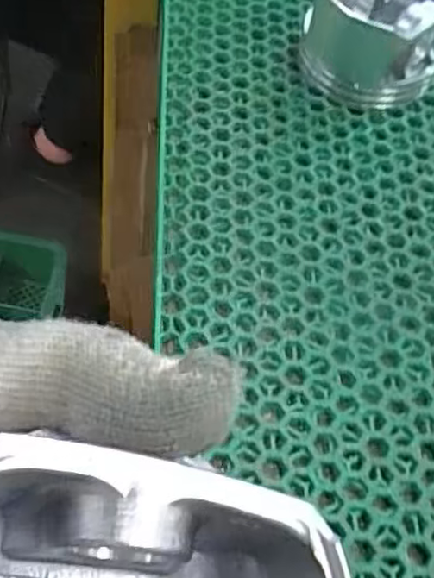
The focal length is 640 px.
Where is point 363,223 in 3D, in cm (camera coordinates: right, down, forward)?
(6.9, -2.9, 32.5)

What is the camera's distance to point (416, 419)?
265 mm

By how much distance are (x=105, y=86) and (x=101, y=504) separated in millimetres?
808

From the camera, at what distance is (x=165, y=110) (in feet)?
1.160

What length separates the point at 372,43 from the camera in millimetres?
362

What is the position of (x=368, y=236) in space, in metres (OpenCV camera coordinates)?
(0.071, -0.022, 0.320)

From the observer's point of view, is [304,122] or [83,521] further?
[304,122]

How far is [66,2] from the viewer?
0.809 metres

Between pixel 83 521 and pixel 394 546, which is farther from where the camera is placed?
pixel 394 546

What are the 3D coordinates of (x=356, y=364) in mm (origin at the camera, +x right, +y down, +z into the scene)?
(58, 34, 277)

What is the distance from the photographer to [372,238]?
1.047 feet

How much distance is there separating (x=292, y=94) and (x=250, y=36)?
5.0 cm

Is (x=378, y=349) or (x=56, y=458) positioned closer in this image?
(x=56, y=458)

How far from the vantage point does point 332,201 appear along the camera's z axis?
33.1 cm

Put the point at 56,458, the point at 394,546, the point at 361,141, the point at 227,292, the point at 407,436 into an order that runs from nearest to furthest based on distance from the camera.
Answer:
the point at 56,458, the point at 394,546, the point at 407,436, the point at 227,292, the point at 361,141

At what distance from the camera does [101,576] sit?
12.7 centimetres

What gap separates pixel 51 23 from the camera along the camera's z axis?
0.828m

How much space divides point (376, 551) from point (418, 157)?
208 millimetres

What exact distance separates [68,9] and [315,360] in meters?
0.686

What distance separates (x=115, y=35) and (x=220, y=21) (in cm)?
43.2

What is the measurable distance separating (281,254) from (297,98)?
105mm

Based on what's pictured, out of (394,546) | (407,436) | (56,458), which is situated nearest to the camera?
(56,458)

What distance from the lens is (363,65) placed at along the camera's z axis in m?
0.367
